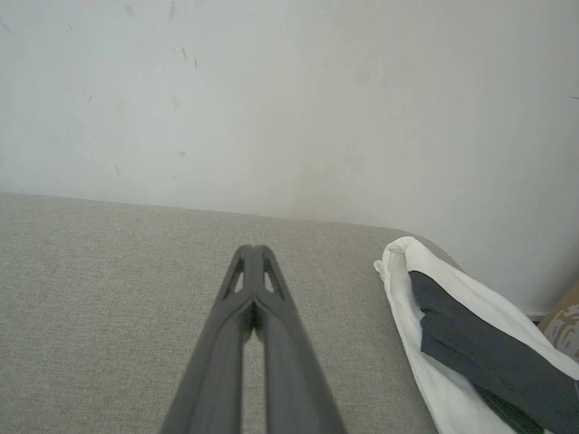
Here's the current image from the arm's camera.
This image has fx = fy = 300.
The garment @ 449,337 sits 10 inches from the camera.
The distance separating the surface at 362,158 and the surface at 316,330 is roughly 14 inches.
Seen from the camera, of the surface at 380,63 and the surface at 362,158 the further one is the surface at 362,158.
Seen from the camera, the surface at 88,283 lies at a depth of 10 inches.
